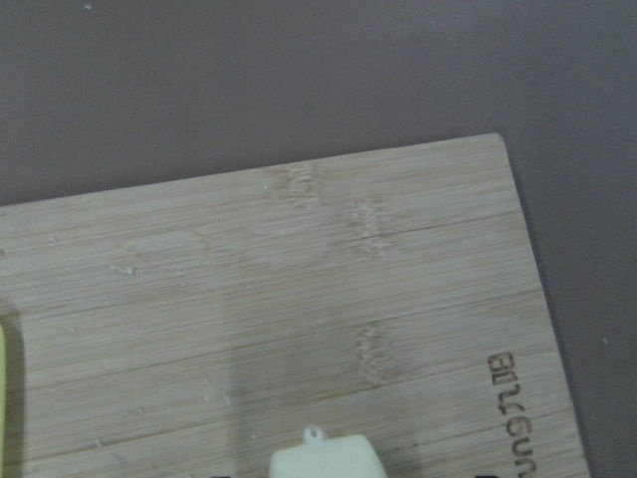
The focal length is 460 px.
Operator: What's the distance from my viewpoint to the spot at column 27, row 392? Use a full sentence.
Robot: The camera sees the spot at column 27, row 392 at a depth of 15.3 cm.
Operator: Camera distance of the spot at column 155, row 226? Use a full sentence.
Robot: The estimated depth of the spot at column 155, row 226 from the camera is 16.7 cm.
Operator: The spot at column 168, row 317: more than 9 cm from the lens or not? (yes/no)
Robot: yes
Operator: Give an estimate of the distance between the spot at column 537, row 65 and the spot at column 280, row 137. Use a full sentence.
Robot: The spot at column 537, row 65 and the spot at column 280, row 137 sit about 12.4 cm from each other.
Operator: what depth is the spot at column 127, row 381 at
Use a full sentence.
Robot: The camera is separated from the spot at column 127, row 381 by 15.7 cm.
